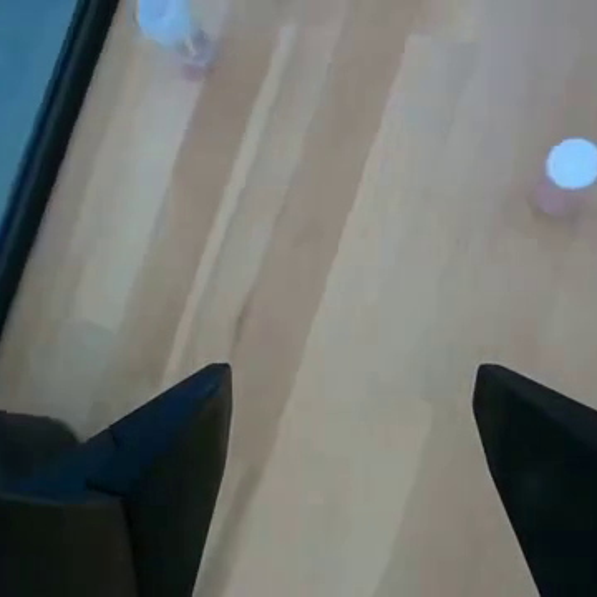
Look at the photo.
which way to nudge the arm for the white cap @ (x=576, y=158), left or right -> right
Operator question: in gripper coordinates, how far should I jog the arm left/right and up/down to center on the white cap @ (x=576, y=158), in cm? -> right by 13.1 and up by 3.2
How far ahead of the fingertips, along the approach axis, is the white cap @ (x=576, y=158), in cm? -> 19.0
